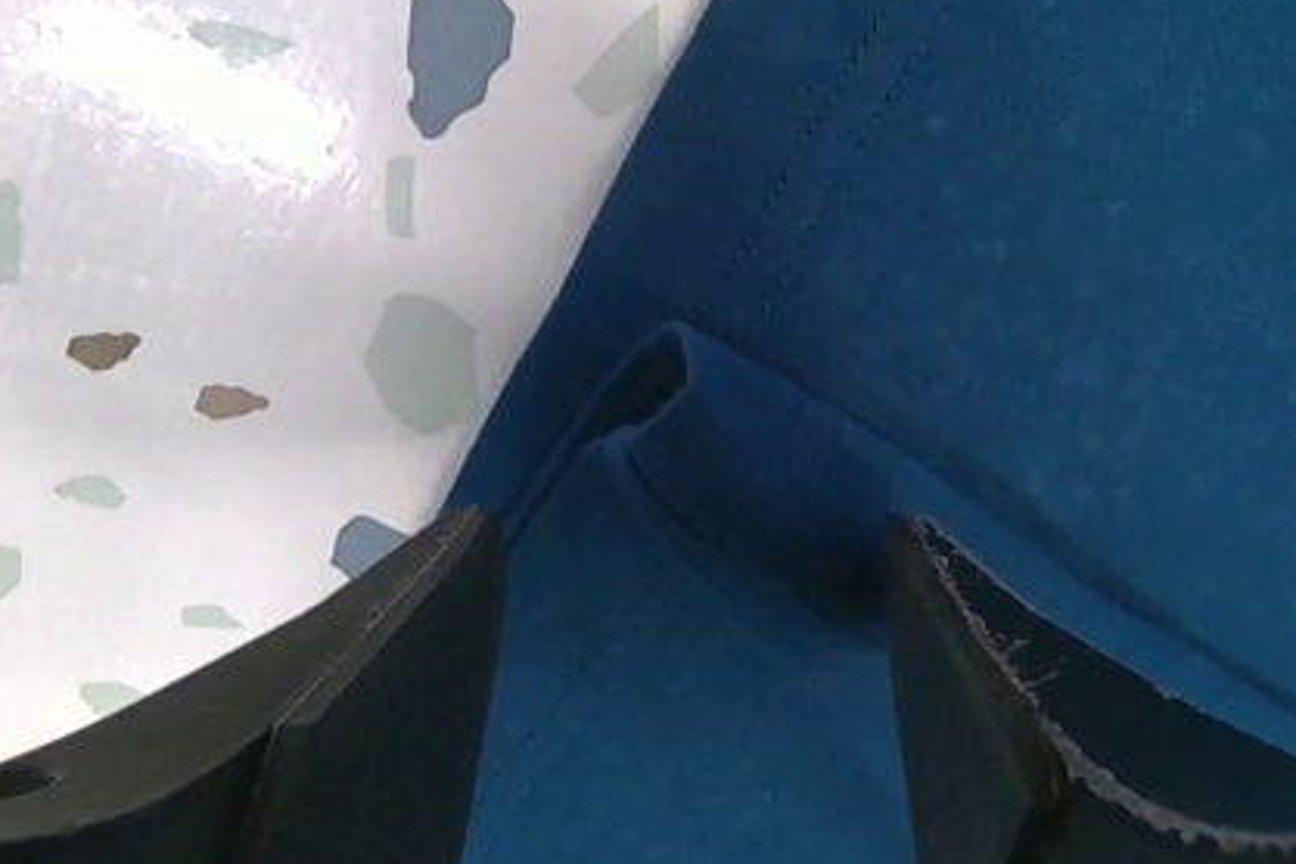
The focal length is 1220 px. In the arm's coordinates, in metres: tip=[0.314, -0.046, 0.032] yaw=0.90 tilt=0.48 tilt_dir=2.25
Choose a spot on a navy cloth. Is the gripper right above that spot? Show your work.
Navy cloth: at (1176, 175)
Spot straight below the gripper: (681, 485)
Offset right in the image ~ 0.067 m
Offset up in the image ~ 0.039 m
Image right, in the arm's axes = (cos(yaw), sin(yaw)) = (cos(0.90), sin(0.90)) = (0.622, 0.783)
Image up, in the arm's axes = (-sin(yaw), cos(yaw)) = (-0.783, 0.622)
Move = offset right * image right + offset up * image up = 0.067 * (0.622, 0.783) + 0.039 * (-0.783, 0.622) = (0.011, 0.077) m
New position = tip + move = (0.314, -0.046) + (0.011, 0.077) = (0.325, 0.031) m
Distance to move = sqrt(0.011**2 + 0.077**2) = 0.078 m
Lined up (within 0.02 m)? 0.078 >= 0.02, so no
